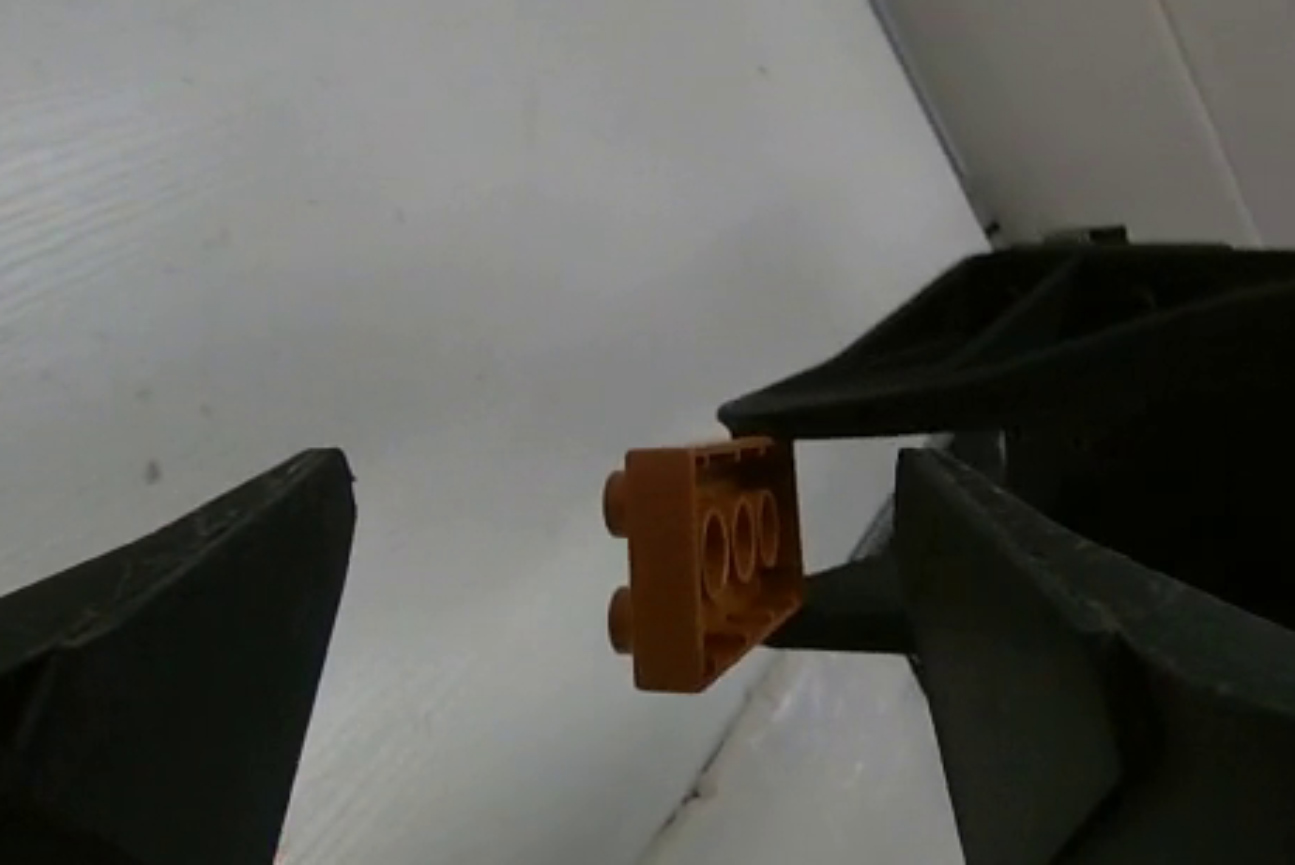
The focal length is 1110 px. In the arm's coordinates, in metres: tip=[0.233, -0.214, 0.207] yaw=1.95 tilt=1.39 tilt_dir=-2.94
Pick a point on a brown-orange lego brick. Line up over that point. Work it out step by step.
Brown-orange lego brick: at (702, 517)
Spot straight below the gripper: (90, 650)
Gap right in the image ~ 0.020 m
Gap up in the image ~ -0.002 m
Image right, in the arm's axes = (cos(yaw), sin(yaw)) = (cos(1.95), sin(1.95)) = (-0.370, 0.929)
Image up, in the arm's axes = (-sin(yaw), cos(yaw)) = (-0.929, -0.370)
Move = gap right * image right + gap up * image up = 0.020 * (-0.370, 0.929) + (-0.002) * (-0.929, -0.370) = (-0.006, 0.019) m
Target = tip + move = (0.233, -0.214) + (-0.006, 0.019) = (0.227, -0.195) m
Distance to move = sqrt((-0.006)**2 + 0.019**2) = 0.01992 m
Lined up before the move (within 0.02 m)? 0.01992 < 0.02, so yes
